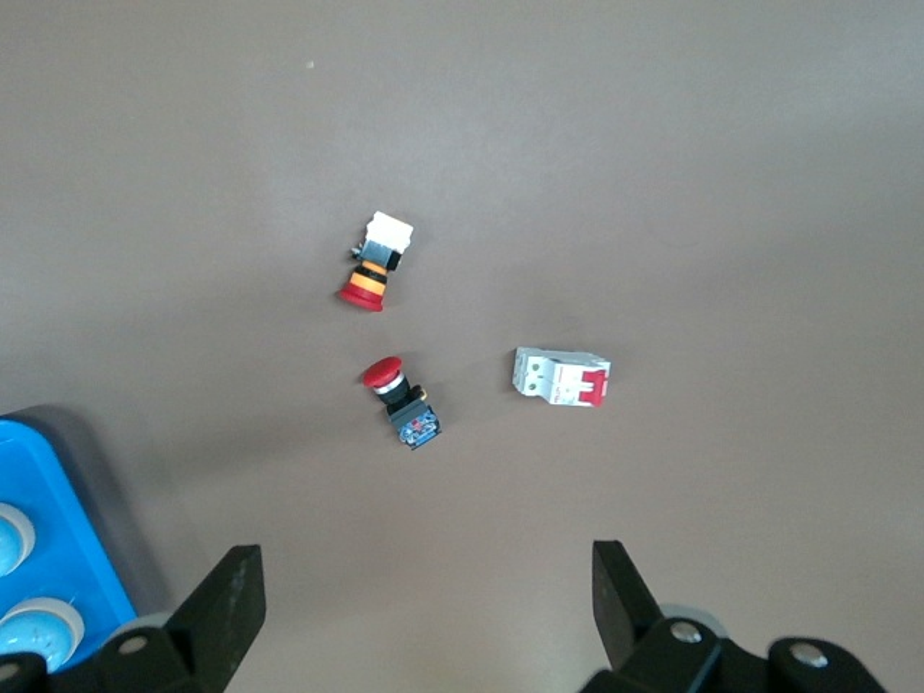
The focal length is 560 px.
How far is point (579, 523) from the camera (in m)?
0.576
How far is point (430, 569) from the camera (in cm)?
55.2
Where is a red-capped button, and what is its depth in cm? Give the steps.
Location: (383, 371)
Edges: (364, 382), (402, 363)
Span in pixels = sqrt((402 - 364)^2 + (382 - 363)^2) = 42 px
Physical span: about 3.6 cm
Distance from the camera = focal length * physical span / span in pixels = 560 * 3.6 / 42 = 48.0 cm
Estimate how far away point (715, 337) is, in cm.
56.0
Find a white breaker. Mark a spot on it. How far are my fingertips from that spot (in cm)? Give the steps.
Where the fingertips would meet: at (428, 552), depth: about 16.4 cm
White breaker: at (569, 378), depth: about 46.8 cm
Forward = object depth - fingertip depth = 46.8 - 16.4 = 30.4 cm
Right of the fingertips: about 9.8 cm
Down from the fingertips: about -3.4 cm
Total distance = sqrt(forward^2 + right^2 + down^2) = sqrt(30.4^2 + 9.8^2 + (-3.4)^2) = 32.1 cm
